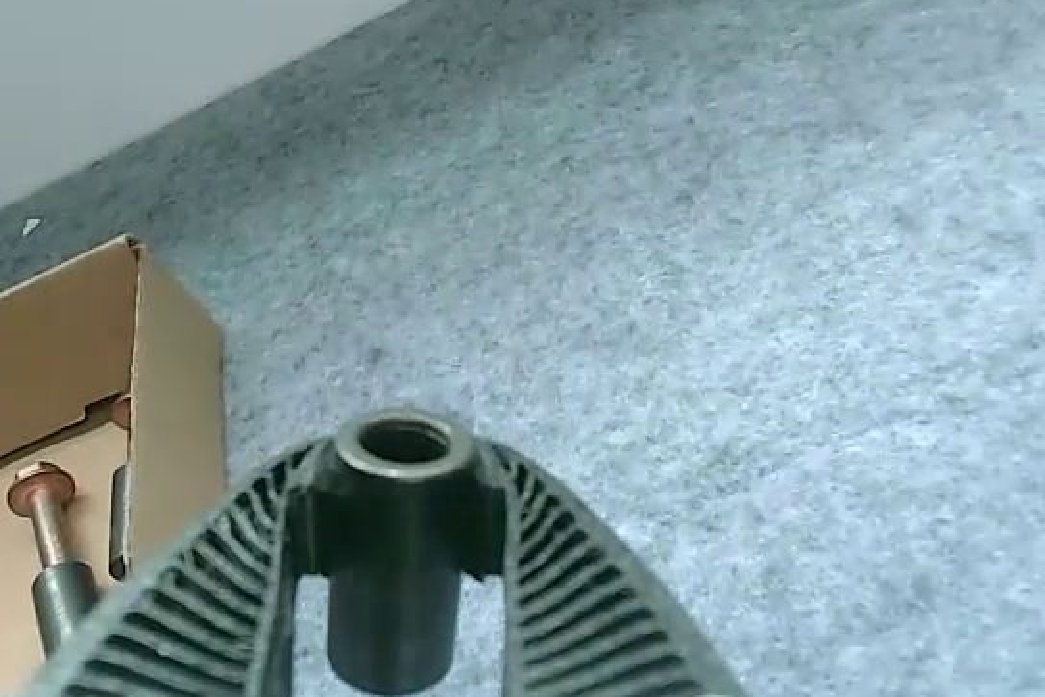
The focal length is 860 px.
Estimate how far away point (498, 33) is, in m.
0.383
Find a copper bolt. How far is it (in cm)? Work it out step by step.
Location: (43, 488)
Endpoints: (41, 461), (41, 565)
Span in pixels = 565 - 461 = 104 px
True span ≈ 3.6 cm
Distance = focal length * true span / span in pixels = 860 * 3.6 / 104 = 29.8 cm
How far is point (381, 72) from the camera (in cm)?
40.0
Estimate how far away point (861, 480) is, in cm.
20.6
